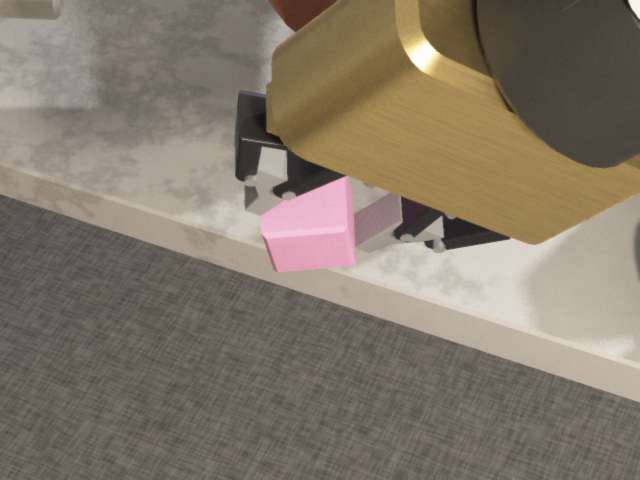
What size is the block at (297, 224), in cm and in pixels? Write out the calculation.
Actual size ≈ 3.2 cm
Opposite edges: (261, 228), (353, 220)
Size in pixels = √((353 − 261)² + (228 − 220)²) = 92 px
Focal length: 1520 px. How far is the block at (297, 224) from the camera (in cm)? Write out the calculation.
Distance = focal length × actual size / size in pixels = 1520 × 3.2 / 92 = 52.9 cm
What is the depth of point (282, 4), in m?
0.831
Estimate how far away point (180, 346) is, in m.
2.029
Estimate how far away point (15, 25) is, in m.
1.021
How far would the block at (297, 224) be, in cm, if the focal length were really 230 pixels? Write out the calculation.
Distance = focal length × actual size / size in pixels = 230 × 3.2 / 92 = 8.0 cm
